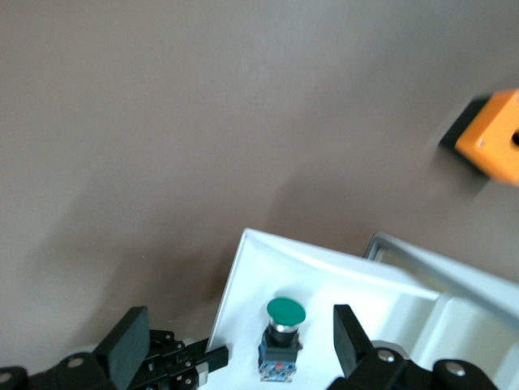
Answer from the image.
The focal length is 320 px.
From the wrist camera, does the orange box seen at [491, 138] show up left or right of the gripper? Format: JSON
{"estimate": "right"}
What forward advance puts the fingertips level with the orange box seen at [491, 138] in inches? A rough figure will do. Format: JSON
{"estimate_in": 7}
